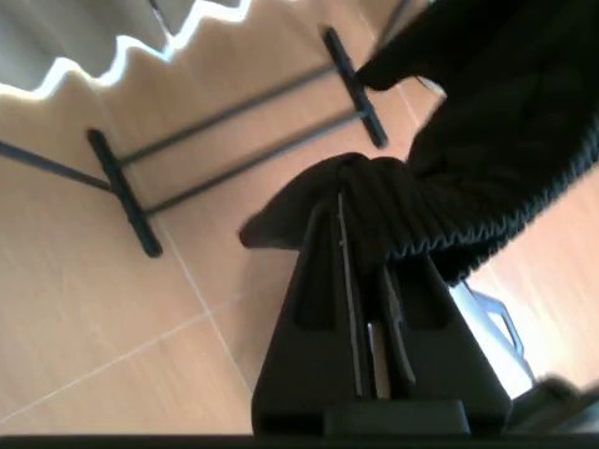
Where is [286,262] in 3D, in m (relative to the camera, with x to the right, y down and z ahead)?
(-0.037, 0.111, 1.206)

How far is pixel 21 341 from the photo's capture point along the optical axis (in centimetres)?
114.4

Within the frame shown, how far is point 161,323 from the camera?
1171 mm

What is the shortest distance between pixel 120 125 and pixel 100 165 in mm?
128

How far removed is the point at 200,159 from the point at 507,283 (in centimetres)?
102.0

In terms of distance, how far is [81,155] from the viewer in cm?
118.2

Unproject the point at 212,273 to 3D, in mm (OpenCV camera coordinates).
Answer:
(-249, 141, 1192)

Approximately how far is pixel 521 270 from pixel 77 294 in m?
1.326

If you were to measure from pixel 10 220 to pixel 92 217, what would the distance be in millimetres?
217

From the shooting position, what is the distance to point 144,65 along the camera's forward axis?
3.961ft

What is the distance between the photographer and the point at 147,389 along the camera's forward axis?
115.3cm

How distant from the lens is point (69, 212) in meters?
1.178

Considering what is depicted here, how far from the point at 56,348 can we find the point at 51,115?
2.138 ft

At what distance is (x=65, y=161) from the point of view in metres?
1.177

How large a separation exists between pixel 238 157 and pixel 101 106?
413 mm

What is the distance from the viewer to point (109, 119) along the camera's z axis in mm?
1193

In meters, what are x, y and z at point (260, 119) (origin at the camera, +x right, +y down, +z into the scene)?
(-0.116, -0.316, 1.222)

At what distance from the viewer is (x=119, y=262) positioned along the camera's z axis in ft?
3.862
